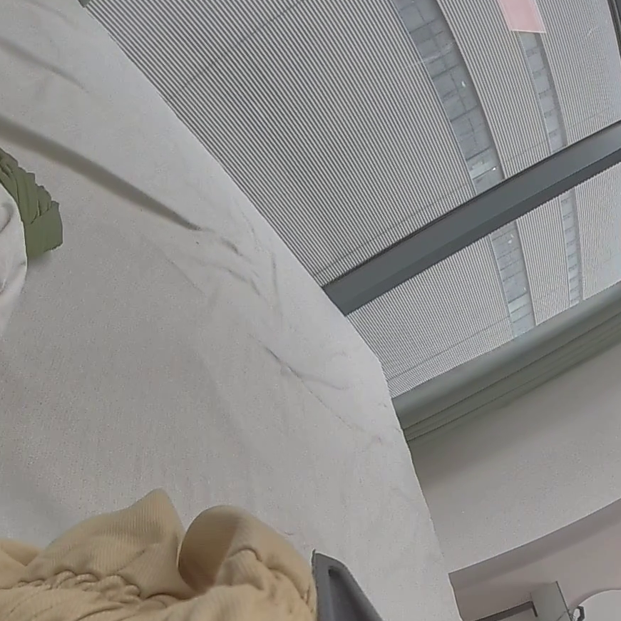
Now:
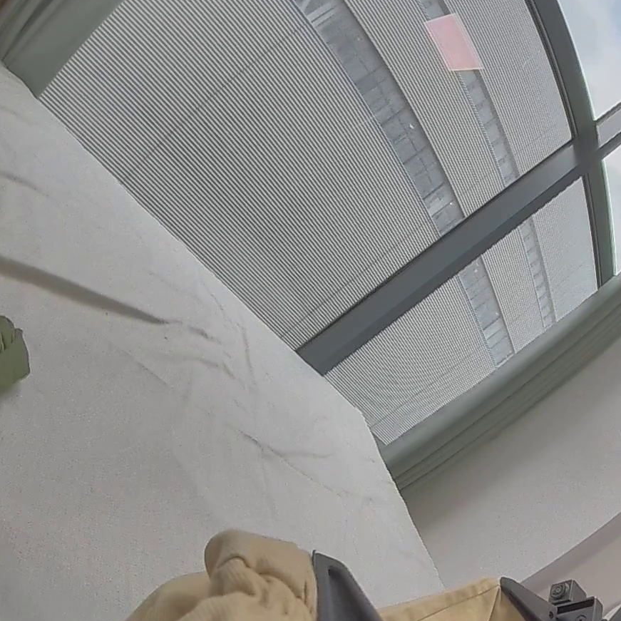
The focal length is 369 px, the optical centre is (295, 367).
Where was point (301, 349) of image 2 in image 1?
[325, 286]
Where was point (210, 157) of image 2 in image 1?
[256, 79]
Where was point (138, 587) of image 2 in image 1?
[147, 468]
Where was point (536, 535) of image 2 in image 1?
[532, 508]
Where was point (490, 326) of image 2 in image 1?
[516, 300]
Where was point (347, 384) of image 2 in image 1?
[366, 329]
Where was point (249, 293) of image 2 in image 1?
[281, 223]
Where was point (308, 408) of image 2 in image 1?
[328, 341]
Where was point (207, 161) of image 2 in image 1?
[253, 83]
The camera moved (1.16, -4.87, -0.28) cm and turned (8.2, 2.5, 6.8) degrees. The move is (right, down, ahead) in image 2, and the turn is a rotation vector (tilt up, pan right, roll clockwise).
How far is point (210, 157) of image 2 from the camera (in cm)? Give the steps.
Same point in image 1: (256, 79)
Lens distortion: too large to triangulate
Depth ≈ 105.1 cm
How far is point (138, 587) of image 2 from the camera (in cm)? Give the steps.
Same point in image 1: (147, 468)
Lens distortion: too large to triangulate
Depth ≈ 27.5 cm
